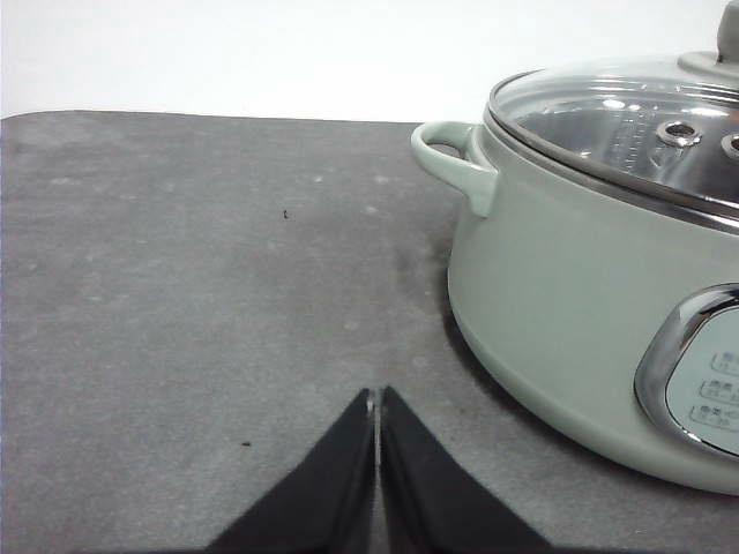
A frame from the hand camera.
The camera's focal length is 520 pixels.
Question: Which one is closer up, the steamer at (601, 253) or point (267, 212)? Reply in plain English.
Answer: Between point (267, 212) and the steamer at (601, 253), the nearer to the camera turns out to be the steamer at (601, 253).

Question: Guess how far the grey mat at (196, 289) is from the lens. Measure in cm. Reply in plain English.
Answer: The grey mat at (196, 289) has a depth from the camera of 36.1cm.

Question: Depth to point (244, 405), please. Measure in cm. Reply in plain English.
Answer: Measured from the camera, point (244, 405) is 27.5cm away.

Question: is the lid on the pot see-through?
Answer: yes, the lid is mostly clear glass.

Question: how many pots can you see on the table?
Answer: just one

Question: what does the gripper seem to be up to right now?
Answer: maybe moving near the cooker, not holding anything

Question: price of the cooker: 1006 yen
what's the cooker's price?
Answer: 1006 yen

